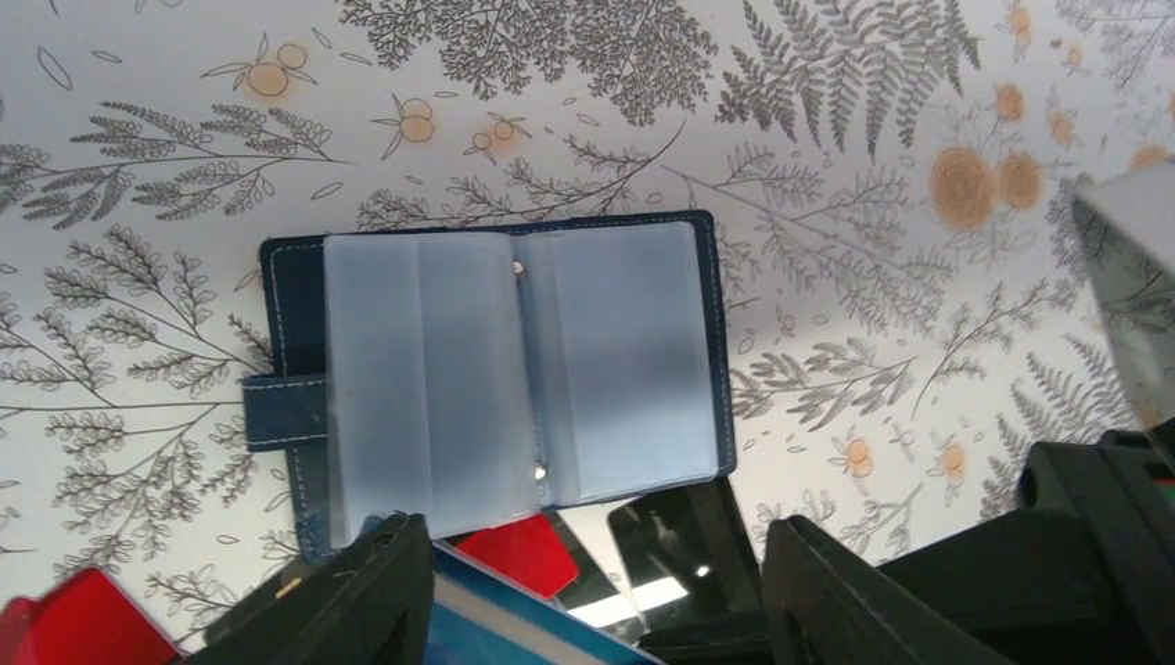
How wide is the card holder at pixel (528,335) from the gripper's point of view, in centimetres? 9.6 centimetres.
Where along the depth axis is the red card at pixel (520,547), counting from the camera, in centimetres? 21.4 centimetres.
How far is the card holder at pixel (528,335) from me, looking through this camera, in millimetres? 209 millimetres.
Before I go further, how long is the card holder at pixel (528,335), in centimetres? 16.4 centimetres.
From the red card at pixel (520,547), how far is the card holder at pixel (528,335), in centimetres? 7.6 centimetres.
